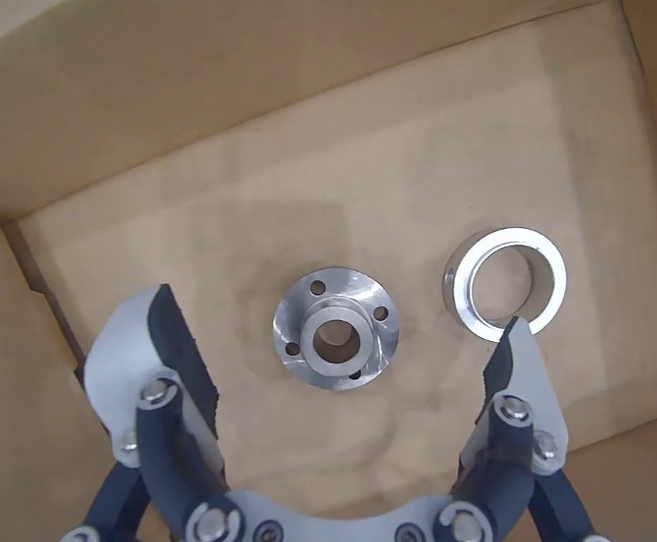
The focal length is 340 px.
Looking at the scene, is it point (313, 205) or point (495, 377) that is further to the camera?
point (313, 205)

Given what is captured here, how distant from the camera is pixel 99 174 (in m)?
0.14

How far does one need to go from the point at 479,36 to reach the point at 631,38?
0.228 ft

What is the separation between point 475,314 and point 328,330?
6.5 cm

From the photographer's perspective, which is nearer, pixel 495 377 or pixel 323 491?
pixel 495 377

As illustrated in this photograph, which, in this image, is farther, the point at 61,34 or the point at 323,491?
the point at 323,491

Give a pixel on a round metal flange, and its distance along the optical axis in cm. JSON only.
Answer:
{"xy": [350, 286], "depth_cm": 14.5}

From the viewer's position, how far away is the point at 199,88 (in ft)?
0.41

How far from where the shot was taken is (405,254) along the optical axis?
0.15 metres

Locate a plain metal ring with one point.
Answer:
(454,286)

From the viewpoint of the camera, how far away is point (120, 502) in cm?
7.0

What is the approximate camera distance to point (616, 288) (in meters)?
0.15

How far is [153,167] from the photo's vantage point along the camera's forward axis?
14.9 centimetres

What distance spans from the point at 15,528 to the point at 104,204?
0.13m

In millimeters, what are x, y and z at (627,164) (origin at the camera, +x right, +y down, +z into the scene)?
(134, -48, 144)

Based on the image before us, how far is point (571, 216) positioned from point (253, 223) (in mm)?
142

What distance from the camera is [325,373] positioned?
0.13 meters

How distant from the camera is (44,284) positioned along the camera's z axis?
154 millimetres

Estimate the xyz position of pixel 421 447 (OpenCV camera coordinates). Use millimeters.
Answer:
(47, 88, 158)
